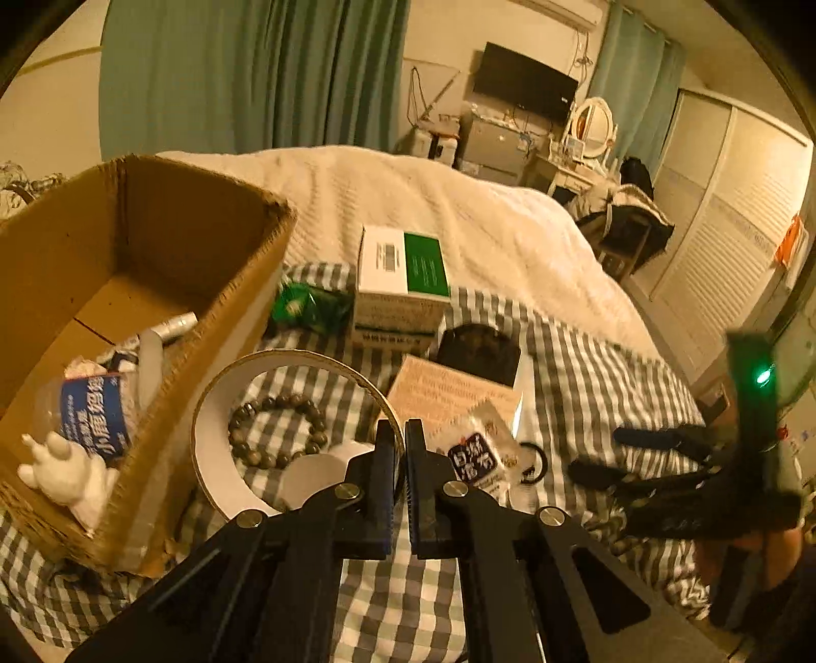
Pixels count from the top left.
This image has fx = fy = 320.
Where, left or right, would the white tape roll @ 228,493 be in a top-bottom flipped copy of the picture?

left

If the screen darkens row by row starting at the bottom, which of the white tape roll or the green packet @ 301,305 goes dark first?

the white tape roll

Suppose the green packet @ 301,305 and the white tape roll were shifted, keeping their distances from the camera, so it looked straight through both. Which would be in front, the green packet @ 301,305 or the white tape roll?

the white tape roll

